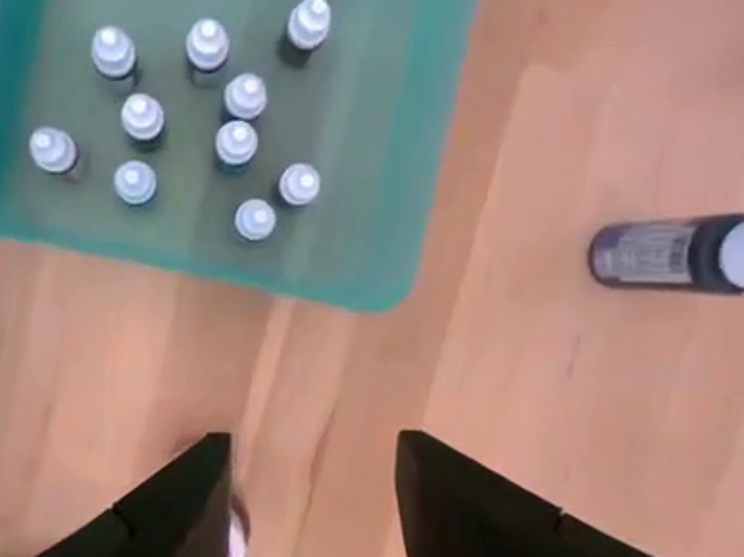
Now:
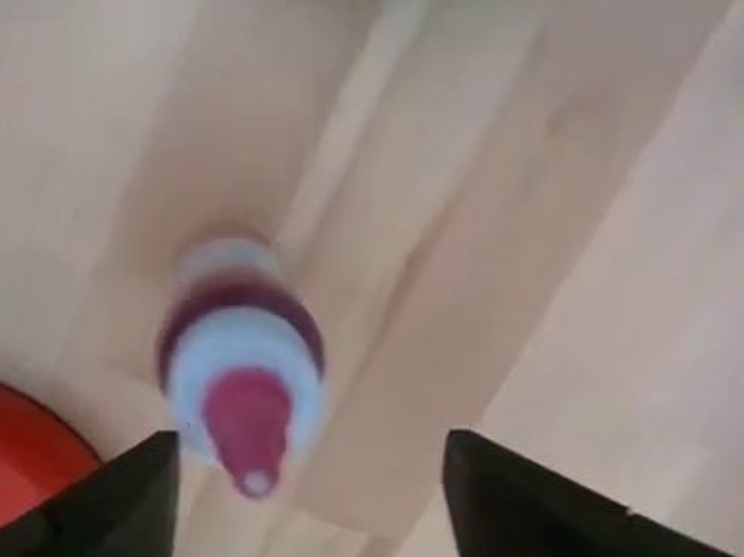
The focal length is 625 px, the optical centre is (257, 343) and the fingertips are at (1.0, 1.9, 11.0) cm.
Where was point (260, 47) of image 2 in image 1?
[206, 347]
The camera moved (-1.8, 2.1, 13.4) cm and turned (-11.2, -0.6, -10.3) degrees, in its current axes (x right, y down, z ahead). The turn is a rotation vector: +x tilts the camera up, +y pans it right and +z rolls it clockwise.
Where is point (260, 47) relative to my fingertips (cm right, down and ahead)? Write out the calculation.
Match in image 1: (206, 347)
Lens distortion: small
With the camera's turn undone = (206, 347) rotated by (11.2, 0.6, 10.3) degrees = (223, 215)
Disparity in y = 215 - 47 = 168 px
Pixels from centre = 215 - 343 = -128 px
Depth = (focal length * move down - pixels from centre * move ahead) / disparity = (625 * 2.1 - (-128) * 13.4) / 168 = (1312.5 - (-1715.2)) / 168 = 3027.7 / 168 = 18.0 cm
Right of the camera = (x - centre x) * depth / focal length = (260 - 257) * 18.0 / 625 = 0.1 cm
Down from the camera = (y - centre y) * depth / focal length = (47 - 343) * 18.0 / 625 = -8.5 cm
From the fingertips = (right, down, depth) - fingertips = (0.1, -8.5, 18.0) - (1.0, 1.9, 11.0) = (-0.9, -10.4, 7.0) cm
If I closed now, would that point be between the fingertips? no
